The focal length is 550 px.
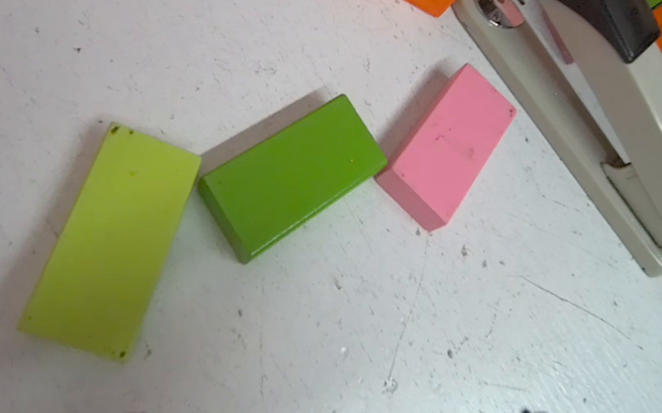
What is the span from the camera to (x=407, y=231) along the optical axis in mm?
206

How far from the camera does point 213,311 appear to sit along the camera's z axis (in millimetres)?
177

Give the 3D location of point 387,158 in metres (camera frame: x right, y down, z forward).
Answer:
(0.022, -0.018, 0.210)

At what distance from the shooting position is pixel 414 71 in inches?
8.82

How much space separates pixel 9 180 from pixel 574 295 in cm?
20.8

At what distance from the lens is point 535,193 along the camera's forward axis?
23.1cm

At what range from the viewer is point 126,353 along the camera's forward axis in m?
0.153

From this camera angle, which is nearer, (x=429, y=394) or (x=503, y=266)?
(x=429, y=394)

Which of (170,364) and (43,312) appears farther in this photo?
(170,364)

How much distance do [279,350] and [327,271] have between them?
0.096ft

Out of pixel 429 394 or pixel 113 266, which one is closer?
pixel 113 266

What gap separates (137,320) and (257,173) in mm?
54

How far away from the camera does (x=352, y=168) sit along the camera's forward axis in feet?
0.616

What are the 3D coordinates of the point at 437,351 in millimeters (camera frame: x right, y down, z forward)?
(37, 47, 200)

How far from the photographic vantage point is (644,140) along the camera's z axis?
210 mm

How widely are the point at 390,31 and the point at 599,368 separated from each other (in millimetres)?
150

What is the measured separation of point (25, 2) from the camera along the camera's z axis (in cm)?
17.7

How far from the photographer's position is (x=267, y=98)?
0.199 meters

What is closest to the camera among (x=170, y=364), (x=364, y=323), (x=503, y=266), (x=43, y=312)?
(x=43, y=312)

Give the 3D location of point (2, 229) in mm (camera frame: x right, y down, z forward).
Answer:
(-97, 6, 162)

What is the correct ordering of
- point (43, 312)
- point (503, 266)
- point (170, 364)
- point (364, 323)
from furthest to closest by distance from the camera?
point (503, 266), point (364, 323), point (170, 364), point (43, 312)

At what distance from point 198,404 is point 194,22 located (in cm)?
12.2

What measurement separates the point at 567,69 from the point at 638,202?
0.060 meters
